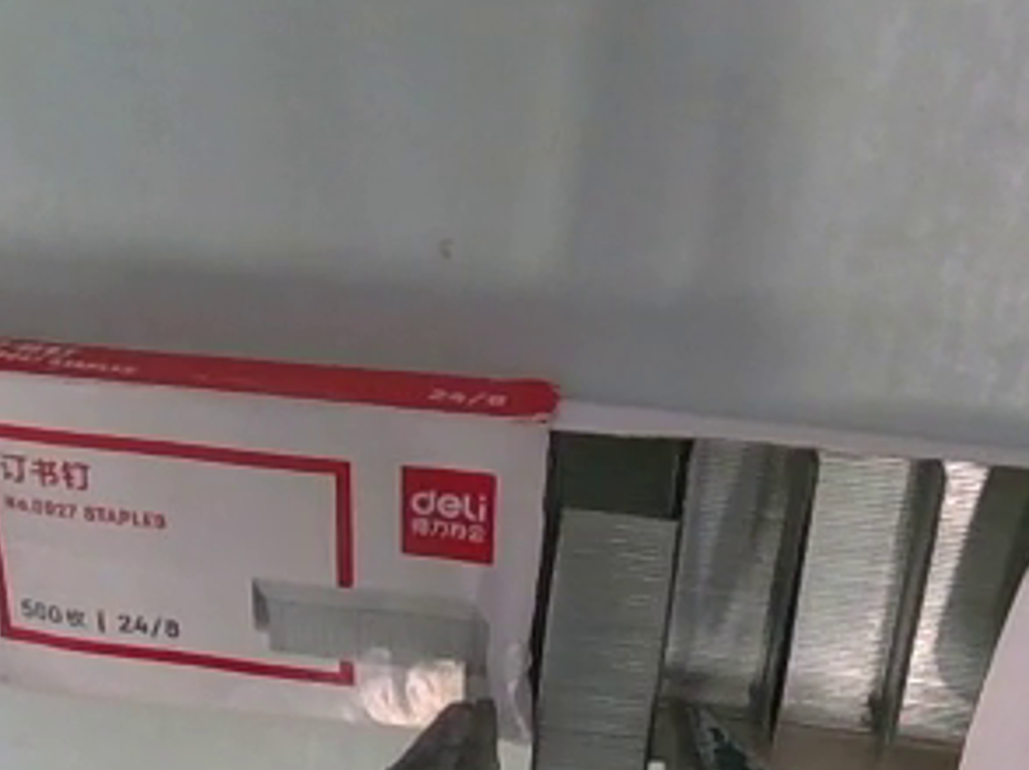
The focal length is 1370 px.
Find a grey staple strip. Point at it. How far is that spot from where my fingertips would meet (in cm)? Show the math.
Where the fingertips would meet: at (578, 732), depth ≈ 14.9 cm
Grey staple strip: at (617, 558), depth ≈ 14.7 cm
Forward = object depth − fingertip depth = 14.7 − 14.9 = -0.2 cm
Right of the fingertips ≈ 0.4 cm
Down from the fingertips ≈ -1.9 cm
Distance = √(forward² + right² + down²) = √((-0.2)² + 0.4² + (-1.9)²) = 2.0 cm
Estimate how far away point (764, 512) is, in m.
0.145
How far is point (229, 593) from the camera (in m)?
0.149
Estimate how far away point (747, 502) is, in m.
0.144
